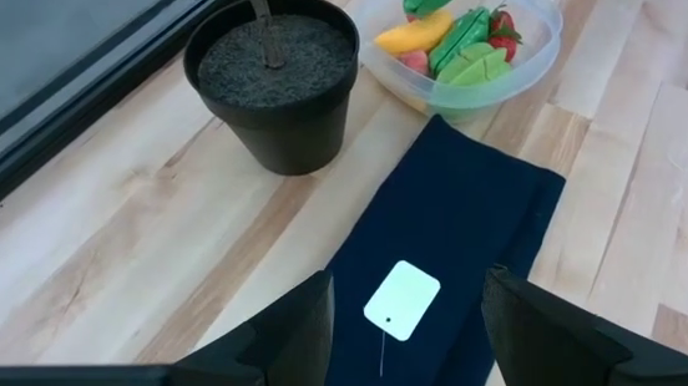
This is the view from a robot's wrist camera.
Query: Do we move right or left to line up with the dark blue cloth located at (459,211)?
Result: right
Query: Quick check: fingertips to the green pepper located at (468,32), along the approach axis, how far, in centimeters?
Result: 30.9
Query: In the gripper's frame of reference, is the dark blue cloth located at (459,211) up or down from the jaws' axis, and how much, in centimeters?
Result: down: 4.7
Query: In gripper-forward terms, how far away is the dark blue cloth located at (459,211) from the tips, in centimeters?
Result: 19.6
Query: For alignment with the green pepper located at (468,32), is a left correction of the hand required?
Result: No
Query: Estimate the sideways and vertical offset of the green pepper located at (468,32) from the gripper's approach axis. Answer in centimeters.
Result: right: 8.1, then up: 8.8
